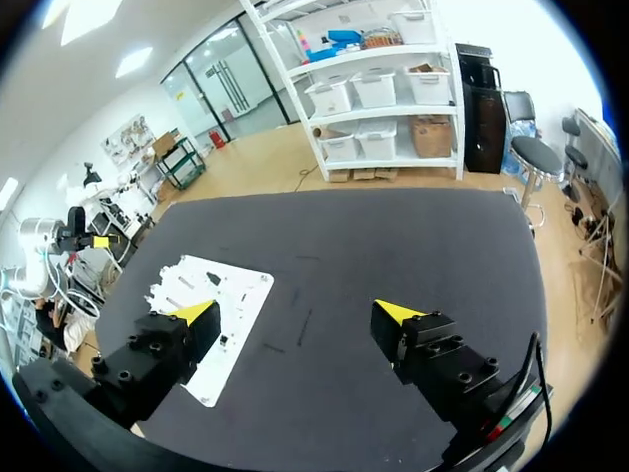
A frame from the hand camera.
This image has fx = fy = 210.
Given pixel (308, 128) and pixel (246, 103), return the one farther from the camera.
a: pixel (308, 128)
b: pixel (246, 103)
b
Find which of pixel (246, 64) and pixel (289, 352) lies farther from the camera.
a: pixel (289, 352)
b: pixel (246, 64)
b
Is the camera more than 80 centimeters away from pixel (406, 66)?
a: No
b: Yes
b
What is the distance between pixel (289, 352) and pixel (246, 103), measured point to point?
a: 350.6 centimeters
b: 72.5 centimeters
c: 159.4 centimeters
a
